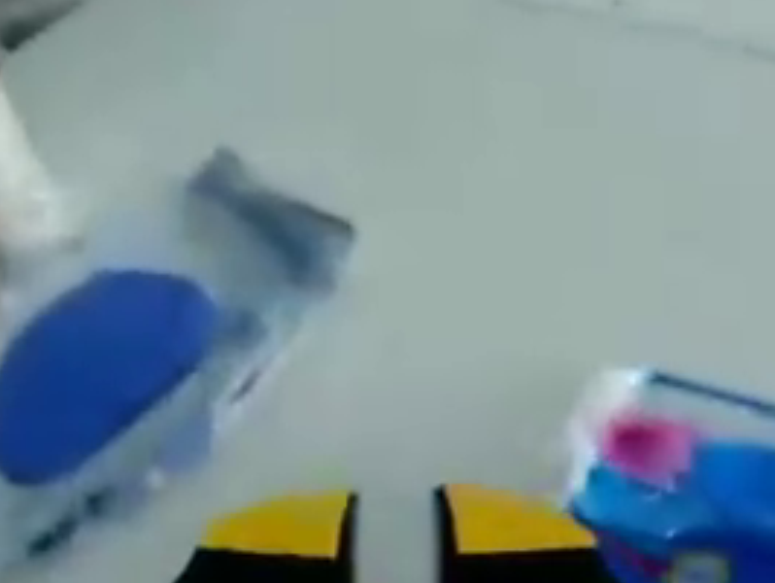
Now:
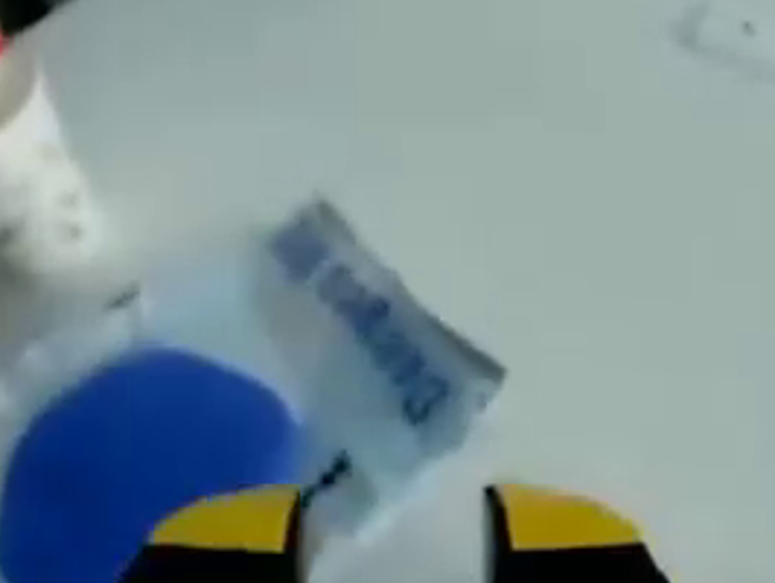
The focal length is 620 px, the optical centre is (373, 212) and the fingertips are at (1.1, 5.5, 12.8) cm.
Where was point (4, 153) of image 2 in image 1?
out of view
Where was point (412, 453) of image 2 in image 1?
[300, 303]
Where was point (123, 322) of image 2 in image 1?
[79, 259]
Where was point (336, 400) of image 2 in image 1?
[242, 279]
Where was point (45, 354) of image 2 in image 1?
[16, 295]
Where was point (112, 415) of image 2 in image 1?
[74, 327]
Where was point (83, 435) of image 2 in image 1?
[53, 347]
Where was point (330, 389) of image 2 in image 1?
[237, 272]
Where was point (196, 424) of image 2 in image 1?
[139, 319]
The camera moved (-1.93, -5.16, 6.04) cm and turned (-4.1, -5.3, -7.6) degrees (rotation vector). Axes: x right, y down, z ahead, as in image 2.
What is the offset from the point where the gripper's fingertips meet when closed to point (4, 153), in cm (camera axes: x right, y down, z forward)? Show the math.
In image 1: out of view, so can't triangulate
Estimated depth ≈ 18.9 cm
Right of the camera ≈ -12.9 cm
Down from the camera ≈ -2.1 cm
Offset = (right, down, depth) − fingertips = (-12.9, -2.1, 18.9) − (1.1, 5.5, 12.8) = (-14.0, -7.6, 6.1) cm
Between the fingers? no
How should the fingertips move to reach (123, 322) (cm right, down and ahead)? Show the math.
In image 1: (79, 259)
Lens distortion: noticeable, but triangulation still works here
Without the rotation = (79, 259) rotated by (4.1, 5.3, 7.6) degrees = (146, 180)
Parallax in y = 180 − 322 = -142 px
Pixels from centre = 180 − 212 = -32 px
Depth = (focal length × move down − pixels from centre × move ahead) ÷ parallax = (620 × (-5.16) − (-32) × 6.04) ÷ (-142) = (-3199.2 − (-193.28)) ÷ (-142) = -3005.92 ÷ (-142) = 21.2 cm
Right of the camera ≈ -9.2 cm
Down from the camera ≈ 4.0 cm
Offset = (right, down, depth) − fingertips = (-9.2, 4.0, 21.2) − (1.1, 5.5, 12.8) = (-10.3, -1.5, 8.4) cm
Between the fingers? no
